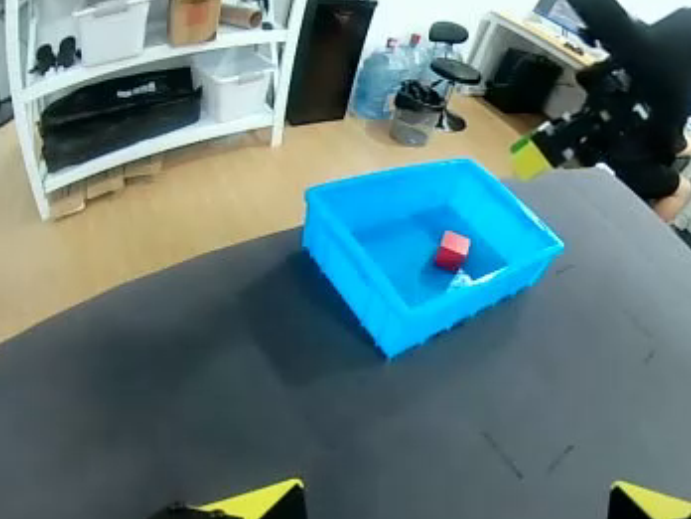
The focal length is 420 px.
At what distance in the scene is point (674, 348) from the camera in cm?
42.2

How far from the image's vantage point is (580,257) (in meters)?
0.52

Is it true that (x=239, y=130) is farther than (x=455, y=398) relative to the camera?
Yes

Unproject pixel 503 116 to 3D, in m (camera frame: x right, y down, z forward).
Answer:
(1.046, -1.053, 2.703)

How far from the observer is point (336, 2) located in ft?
5.34

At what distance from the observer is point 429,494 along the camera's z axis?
0.891ft

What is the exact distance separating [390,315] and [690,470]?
0.37 metres

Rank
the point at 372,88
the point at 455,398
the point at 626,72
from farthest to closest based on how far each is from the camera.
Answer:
1. the point at 372,88
2. the point at 455,398
3. the point at 626,72

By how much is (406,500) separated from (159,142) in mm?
1677

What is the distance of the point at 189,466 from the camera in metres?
0.27

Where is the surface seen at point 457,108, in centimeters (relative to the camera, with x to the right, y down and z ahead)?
(68.9, -103.3, 261.7)

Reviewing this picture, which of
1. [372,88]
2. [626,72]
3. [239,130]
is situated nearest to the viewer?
[626,72]

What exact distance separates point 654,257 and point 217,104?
1653 millimetres

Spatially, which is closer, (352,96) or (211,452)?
(211,452)

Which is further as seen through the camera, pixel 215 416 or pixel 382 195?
pixel 382 195

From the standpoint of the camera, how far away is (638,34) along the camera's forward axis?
176 millimetres

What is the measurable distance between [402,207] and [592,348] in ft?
0.90

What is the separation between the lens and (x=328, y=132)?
6.746ft

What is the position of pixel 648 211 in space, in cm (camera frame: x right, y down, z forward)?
(60.5, -12.6, 69.4)

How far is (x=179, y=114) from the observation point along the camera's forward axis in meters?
1.59

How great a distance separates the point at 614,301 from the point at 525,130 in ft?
8.27

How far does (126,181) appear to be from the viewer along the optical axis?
1.60m

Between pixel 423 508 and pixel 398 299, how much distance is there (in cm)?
15.9
